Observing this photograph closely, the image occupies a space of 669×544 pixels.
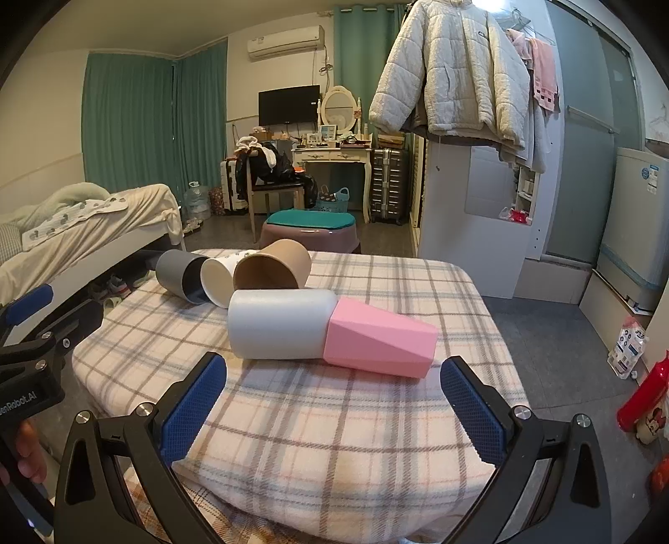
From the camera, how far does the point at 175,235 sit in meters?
1.574

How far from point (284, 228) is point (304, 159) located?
177.4cm

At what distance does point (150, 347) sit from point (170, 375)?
0.067m

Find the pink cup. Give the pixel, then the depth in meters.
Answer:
[378, 341], 0.212 meters

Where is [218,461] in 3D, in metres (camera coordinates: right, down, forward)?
(-0.091, 0.142, 0.152)

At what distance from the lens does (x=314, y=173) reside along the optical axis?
2.502 metres

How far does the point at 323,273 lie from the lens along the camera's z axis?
42.4 centimetres

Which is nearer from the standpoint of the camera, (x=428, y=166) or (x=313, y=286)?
(x=313, y=286)

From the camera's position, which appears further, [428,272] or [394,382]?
[428,272]

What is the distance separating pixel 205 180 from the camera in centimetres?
310.7

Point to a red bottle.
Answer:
(642, 396)

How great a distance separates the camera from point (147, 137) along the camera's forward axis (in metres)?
2.372

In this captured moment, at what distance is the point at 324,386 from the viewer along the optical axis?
22.7 centimetres

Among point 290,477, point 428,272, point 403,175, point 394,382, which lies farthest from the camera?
point 403,175

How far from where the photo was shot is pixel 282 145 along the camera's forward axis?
2.486 m

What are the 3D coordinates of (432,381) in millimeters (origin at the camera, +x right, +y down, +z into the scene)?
(96, 97, 225)

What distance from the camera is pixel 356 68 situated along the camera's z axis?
2014 mm

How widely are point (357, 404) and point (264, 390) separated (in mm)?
88

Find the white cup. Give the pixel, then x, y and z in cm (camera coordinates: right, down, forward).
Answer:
(280, 330), at (-4.8, 4.4, 22.3)

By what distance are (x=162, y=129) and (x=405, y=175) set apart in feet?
10.887
